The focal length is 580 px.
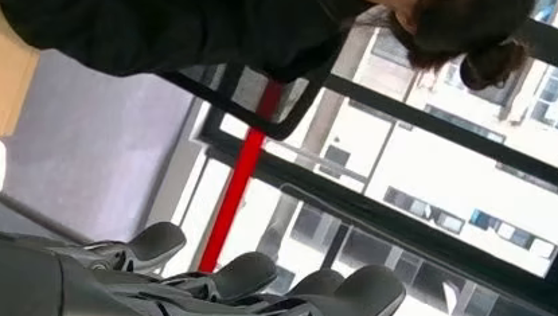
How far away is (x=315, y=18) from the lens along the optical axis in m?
0.860

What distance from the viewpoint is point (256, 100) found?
4.066 feet

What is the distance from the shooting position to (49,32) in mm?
630

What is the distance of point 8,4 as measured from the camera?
57.5 centimetres

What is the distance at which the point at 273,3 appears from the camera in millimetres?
826

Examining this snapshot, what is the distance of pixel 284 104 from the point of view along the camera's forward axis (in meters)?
1.229
